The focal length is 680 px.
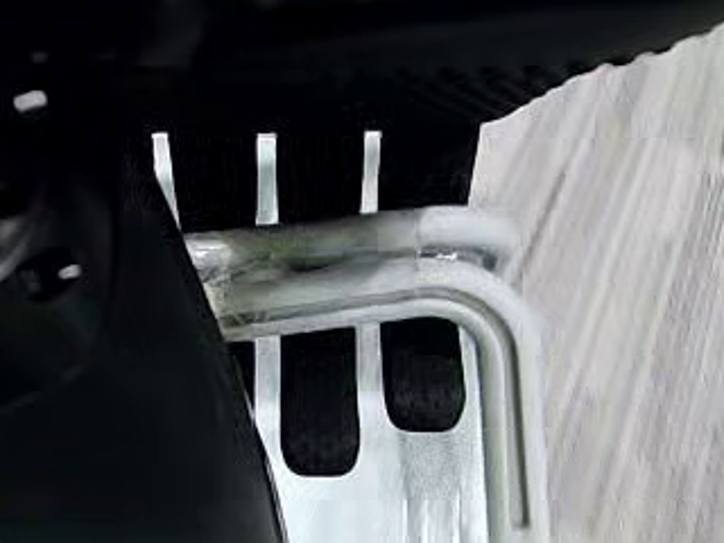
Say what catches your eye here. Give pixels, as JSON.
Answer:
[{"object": "metal handle", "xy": [440, 261]}]

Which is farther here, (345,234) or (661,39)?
(345,234)

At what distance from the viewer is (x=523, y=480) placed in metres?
0.13

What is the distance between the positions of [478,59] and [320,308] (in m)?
0.05

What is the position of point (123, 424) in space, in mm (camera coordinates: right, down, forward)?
(-23, 15, 62)

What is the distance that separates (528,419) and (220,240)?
2.29 inches

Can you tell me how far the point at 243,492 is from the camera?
8.0 centimetres

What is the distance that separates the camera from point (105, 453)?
0.06 meters

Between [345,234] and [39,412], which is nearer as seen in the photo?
[39,412]

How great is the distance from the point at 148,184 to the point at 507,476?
0.307ft

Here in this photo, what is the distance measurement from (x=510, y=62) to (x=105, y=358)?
0.04 m

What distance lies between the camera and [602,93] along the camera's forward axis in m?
0.97

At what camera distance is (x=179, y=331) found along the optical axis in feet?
0.21

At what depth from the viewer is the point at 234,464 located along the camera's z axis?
0.08 m

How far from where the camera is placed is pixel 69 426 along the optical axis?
59 mm

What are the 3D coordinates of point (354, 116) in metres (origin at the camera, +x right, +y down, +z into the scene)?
(-0.001, -0.018, 0.081)

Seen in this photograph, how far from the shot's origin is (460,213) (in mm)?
102
